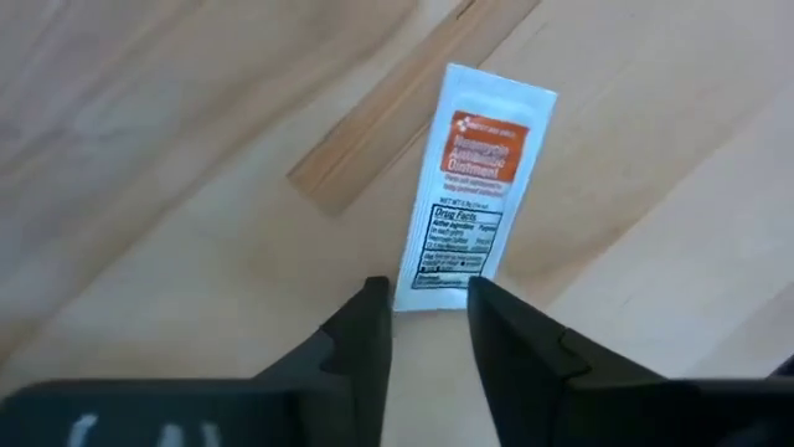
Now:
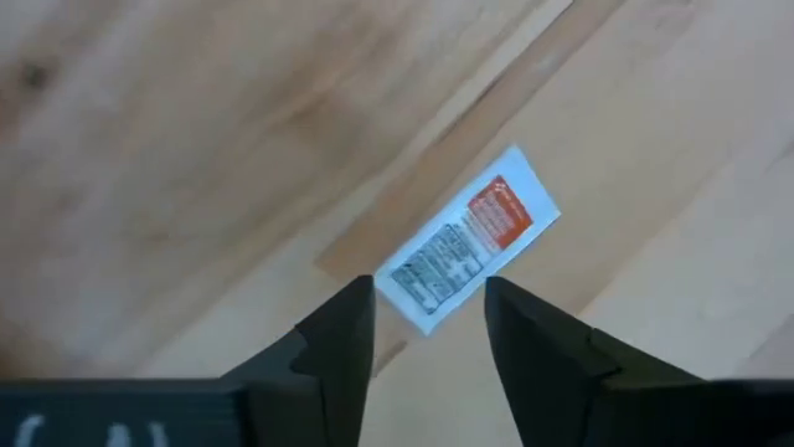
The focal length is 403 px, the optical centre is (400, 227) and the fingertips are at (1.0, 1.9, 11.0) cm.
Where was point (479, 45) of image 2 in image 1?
out of view
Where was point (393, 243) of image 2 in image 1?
[386, 158]
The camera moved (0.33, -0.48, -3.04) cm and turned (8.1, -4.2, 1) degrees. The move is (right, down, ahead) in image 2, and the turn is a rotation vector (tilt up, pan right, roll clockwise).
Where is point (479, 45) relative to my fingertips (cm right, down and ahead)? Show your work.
Match in image 1: out of view, so can't triangulate
Estimated depth ≈ 11.4 cm
Right of the camera = (x - centre x) * depth / focal length = (479 - 400) * 11.4 / 403 = 2.2 cm
Down from the camera = (y - centre y) * depth / focal length = (45 - 227) * 11.4 / 403 = -5.1 cm
Offset = (right, down, depth) - fingertips = (2.2, -5.1, 11.4) - (1.0, 1.9, 11.0) = (1.2, -7.0, 0.4) cm
Between the fingers? no
